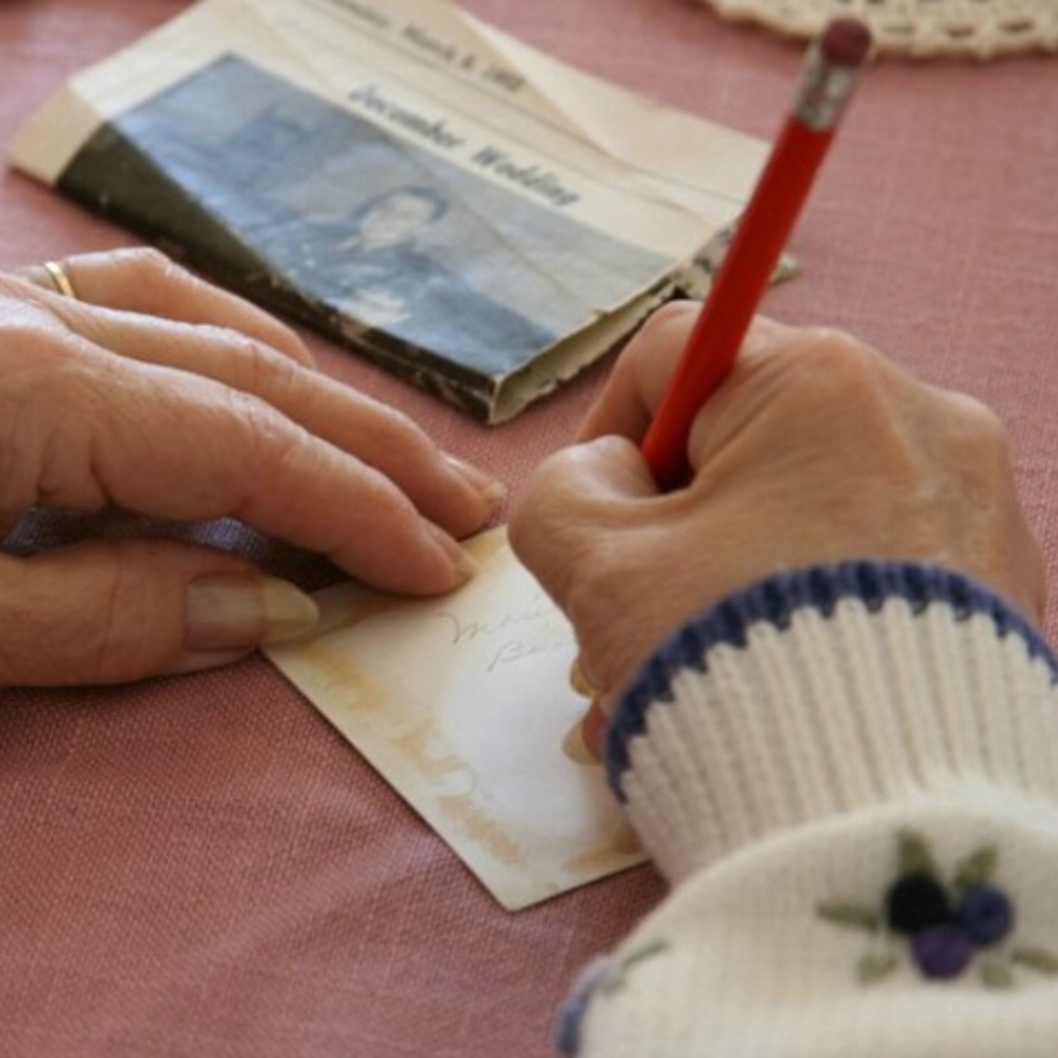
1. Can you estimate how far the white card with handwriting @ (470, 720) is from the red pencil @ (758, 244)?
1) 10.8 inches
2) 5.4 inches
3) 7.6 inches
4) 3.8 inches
2)
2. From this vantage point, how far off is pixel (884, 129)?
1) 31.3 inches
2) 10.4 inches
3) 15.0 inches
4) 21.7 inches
1)
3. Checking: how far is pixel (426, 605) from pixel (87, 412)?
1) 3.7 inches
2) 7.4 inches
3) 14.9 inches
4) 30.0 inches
1)
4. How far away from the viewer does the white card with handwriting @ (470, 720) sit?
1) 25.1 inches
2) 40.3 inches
1)
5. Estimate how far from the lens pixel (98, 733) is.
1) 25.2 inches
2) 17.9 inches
1)
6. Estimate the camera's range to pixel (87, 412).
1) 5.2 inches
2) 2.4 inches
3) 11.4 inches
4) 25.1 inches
4)
